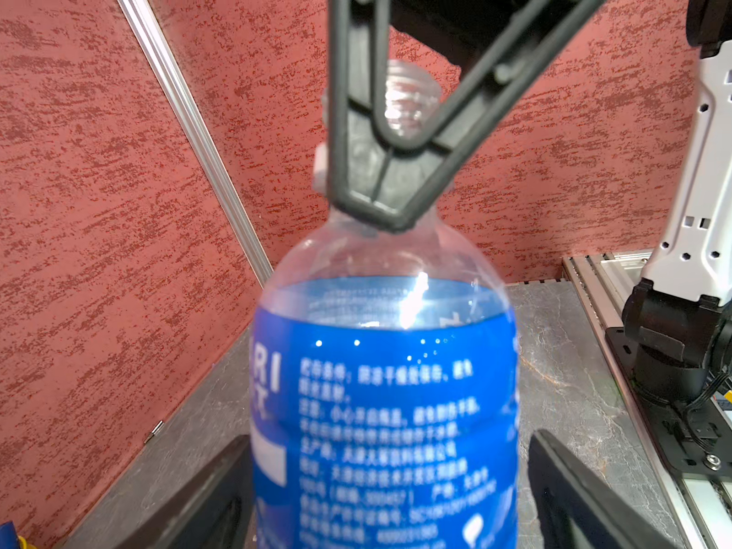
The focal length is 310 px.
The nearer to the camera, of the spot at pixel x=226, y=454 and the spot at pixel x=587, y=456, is the spot at pixel x=226, y=454.
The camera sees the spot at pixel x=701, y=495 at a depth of 26.9 centimetres.
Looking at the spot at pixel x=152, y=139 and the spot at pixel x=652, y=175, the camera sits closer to the spot at pixel x=652, y=175.
